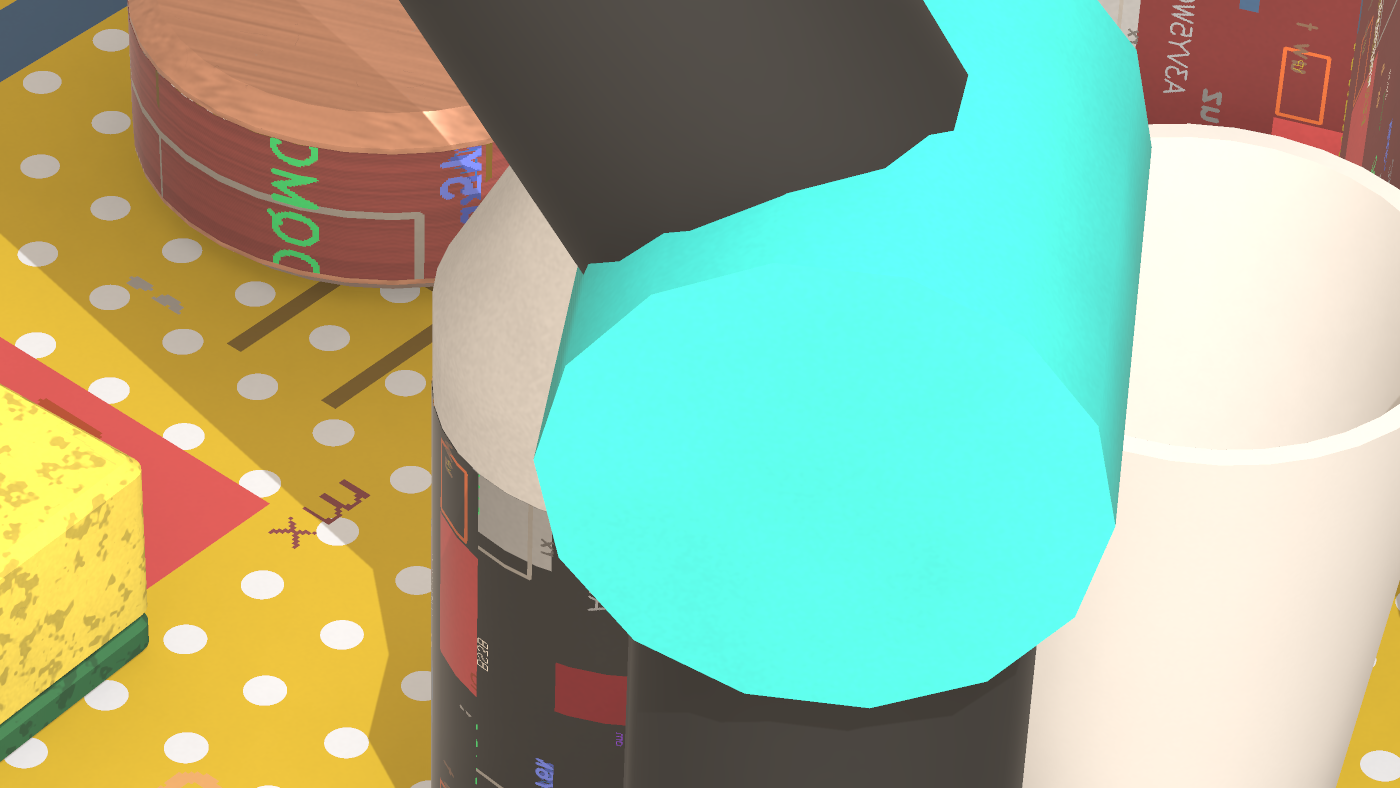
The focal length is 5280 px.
Comparing how far pixel 1123,555 and pixel 328,205 are from the camera, the farther is pixel 328,205.
Looking through the camera, pixel 1040,781 is about 71 cm away.
Of pixel 1070,57 and pixel 291,372, the more remote from the camera is pixel 291,372.
Seen from the camera, pixel 419,525 lies at a depth of 80 cm.
The camera sees pixel 1381,274 at a depth of 71 cm.
The 3D distance between pixel 328,205 and pixel 1123,555 comes to 20 cm.
